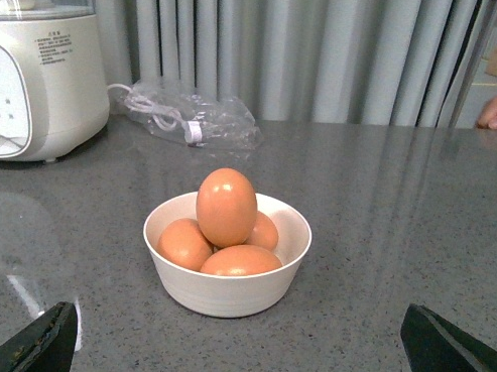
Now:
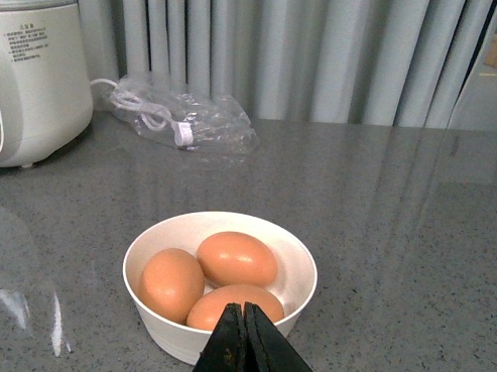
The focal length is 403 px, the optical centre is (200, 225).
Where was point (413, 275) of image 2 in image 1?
[402, 247]
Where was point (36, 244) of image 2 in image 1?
[63, 223]
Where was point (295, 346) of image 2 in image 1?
[294, 301]
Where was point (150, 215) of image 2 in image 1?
[164, 199]
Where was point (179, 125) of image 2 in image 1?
[189, 124]
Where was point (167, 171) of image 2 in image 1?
[179, 165]
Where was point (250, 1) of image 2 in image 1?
[254, 11]
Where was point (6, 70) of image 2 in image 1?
[36, 72]
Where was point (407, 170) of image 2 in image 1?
[401, 163]
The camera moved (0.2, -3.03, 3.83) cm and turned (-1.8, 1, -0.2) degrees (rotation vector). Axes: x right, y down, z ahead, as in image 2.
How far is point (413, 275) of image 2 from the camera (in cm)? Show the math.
Same point in image 1: (402, 247)
Lens distortion: small
Without the rotation = (402, 247) rotated by (1.8, -1, 0.2) degrees = (393, 235)
Disparity in y = 235 - 275 = -40 px
Pixels from centre = 235 - 225 = 10 px
Depth = (focal length * move down - pixels from centre * move ahead) / disparity = (403 * (-3.03) - 10 * 3.83) / (-40) = (-1221.09 - 38.3) / (-40) = -1259.39 / (-40) = 31.5 cm
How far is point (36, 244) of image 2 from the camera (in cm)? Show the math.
Same point in image 1: (63, 223)
Lens distortion: small
Without the rotation = (63, 223) rotated by (1.8, -1, 0.2) degrees = (55, 210)
Disparity in y = 210 - 244 = -34 px
Pixels from centre = 210 - 225 = -15 px
Depth = (focal length * move down - pixels from centre * move ahead) / disparity = (403 * (-3.03) - (-15) * 3.83) / (-34) = (-1221.09 - (-57.45)) / (-34) = -1163.64 / (-34) = 34.2 cm
